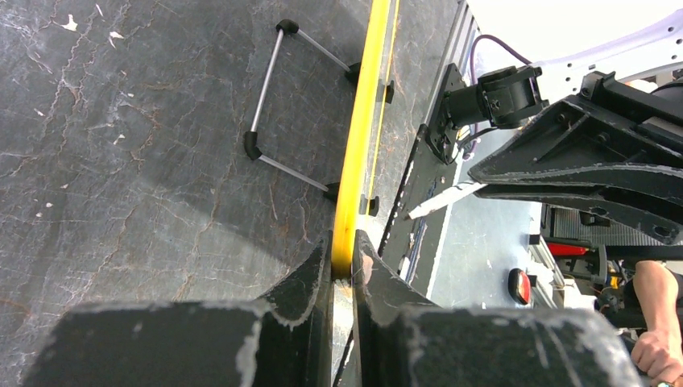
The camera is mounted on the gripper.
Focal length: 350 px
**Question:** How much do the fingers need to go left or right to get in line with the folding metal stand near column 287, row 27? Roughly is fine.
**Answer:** left by 2 in

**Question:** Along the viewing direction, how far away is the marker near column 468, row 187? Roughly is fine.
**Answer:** 9 in

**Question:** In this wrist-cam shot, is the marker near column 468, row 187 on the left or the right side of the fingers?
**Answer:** right

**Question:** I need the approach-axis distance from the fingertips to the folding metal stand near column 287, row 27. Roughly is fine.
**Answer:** 11 in

